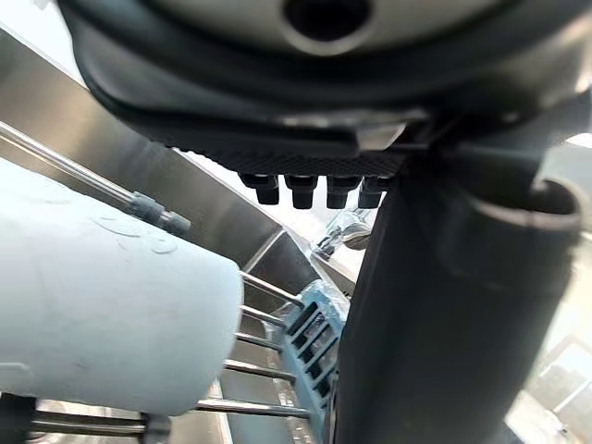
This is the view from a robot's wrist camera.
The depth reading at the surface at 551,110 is 44 mm.
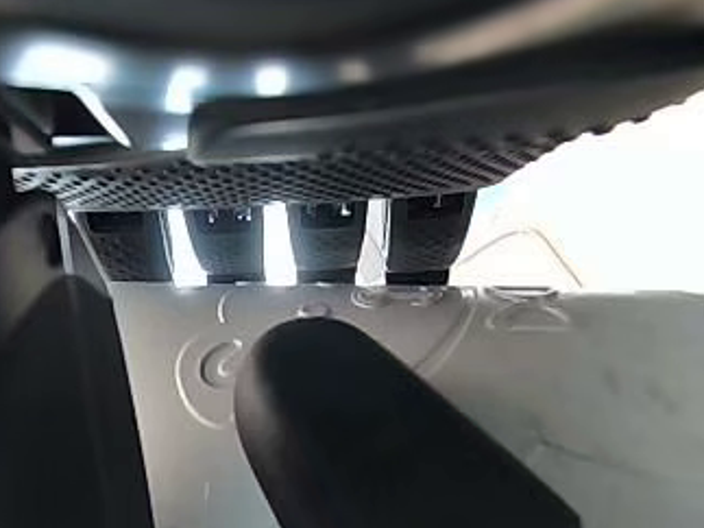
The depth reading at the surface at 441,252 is 127 mm.
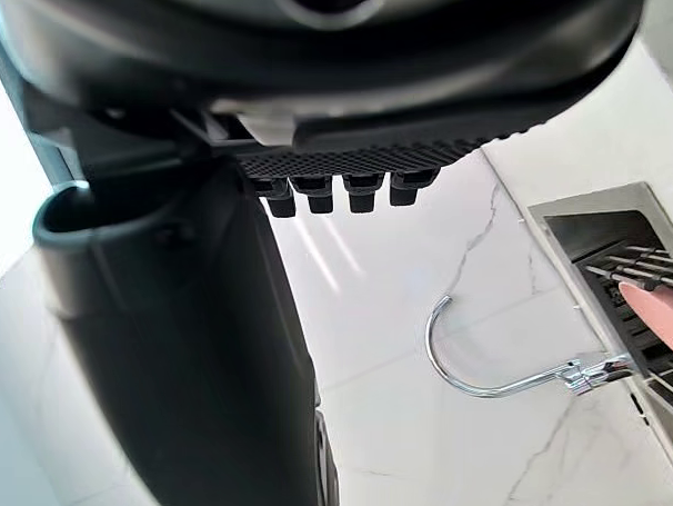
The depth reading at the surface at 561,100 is 53 mm.
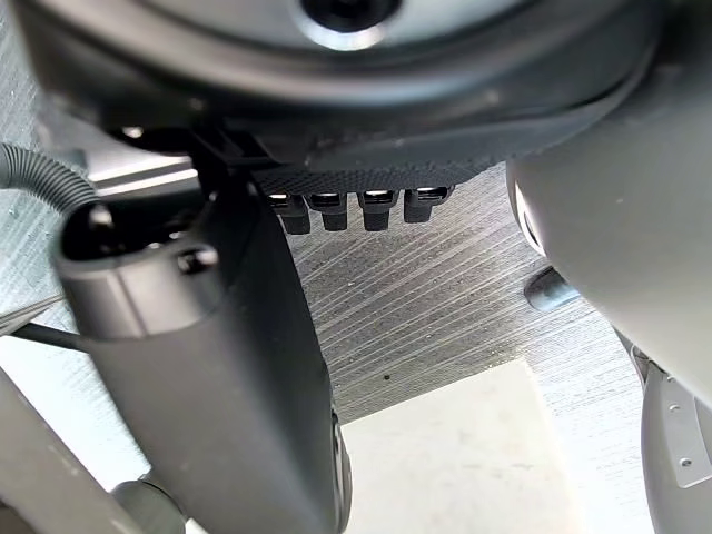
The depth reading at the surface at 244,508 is 66 mm.
